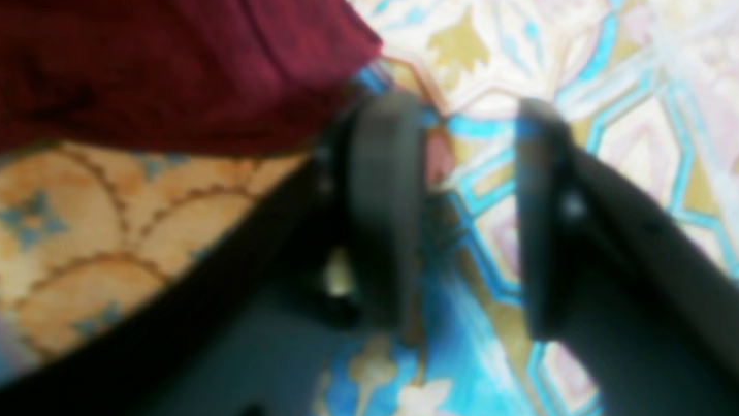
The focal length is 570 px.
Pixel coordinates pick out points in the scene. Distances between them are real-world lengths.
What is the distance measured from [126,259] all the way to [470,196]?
0.271 ft

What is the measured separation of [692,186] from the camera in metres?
0.157

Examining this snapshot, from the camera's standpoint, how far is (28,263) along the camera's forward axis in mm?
135

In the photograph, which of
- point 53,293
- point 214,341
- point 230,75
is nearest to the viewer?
point 214,341

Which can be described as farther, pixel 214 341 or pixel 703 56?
pixel 703 56

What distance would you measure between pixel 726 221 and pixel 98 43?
171mm

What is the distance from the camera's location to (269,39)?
4.46 inches

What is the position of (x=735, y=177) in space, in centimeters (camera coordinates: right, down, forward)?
(11.3, -0.9, 15.9)

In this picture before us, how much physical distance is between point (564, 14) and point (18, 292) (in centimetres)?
14.6

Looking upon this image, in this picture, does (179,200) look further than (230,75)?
Yes

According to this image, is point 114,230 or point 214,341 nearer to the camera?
point 214,341

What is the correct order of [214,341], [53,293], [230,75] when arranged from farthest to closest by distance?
1. [53,293]
2. [230,75]
3. [214,341]

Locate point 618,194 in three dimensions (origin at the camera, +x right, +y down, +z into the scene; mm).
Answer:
(38, -2, 81)

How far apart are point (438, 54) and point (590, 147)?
50 millimetres

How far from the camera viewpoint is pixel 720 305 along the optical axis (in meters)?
0.060

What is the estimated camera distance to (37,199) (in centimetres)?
13.4

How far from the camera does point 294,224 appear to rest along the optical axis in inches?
3.36

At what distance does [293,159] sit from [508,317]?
0.072m

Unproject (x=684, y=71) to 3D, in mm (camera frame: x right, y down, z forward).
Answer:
(93, -40, 153)

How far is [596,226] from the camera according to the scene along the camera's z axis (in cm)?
7.7

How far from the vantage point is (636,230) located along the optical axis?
0.073 metres

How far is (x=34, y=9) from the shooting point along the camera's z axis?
0.370 ft

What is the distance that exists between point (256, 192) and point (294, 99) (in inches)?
1.18
